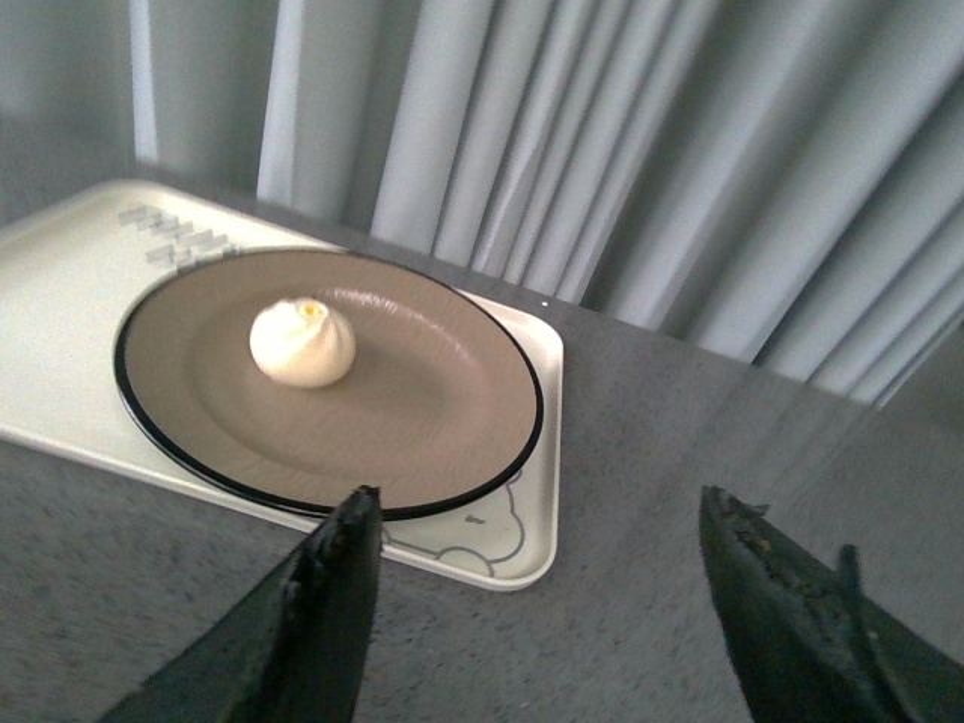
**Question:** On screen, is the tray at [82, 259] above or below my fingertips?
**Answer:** above

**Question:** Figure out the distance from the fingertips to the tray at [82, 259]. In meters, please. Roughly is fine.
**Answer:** 0.44 m

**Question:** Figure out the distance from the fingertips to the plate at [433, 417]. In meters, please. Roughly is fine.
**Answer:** 0.26 m

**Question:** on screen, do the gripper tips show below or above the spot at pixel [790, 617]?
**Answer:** above

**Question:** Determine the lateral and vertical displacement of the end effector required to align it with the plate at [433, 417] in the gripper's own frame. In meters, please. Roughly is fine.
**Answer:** left 0.04 m, down 0.14 m

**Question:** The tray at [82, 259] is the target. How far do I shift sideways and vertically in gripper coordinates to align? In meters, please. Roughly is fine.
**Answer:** left 0.29 m, down 0.07 m

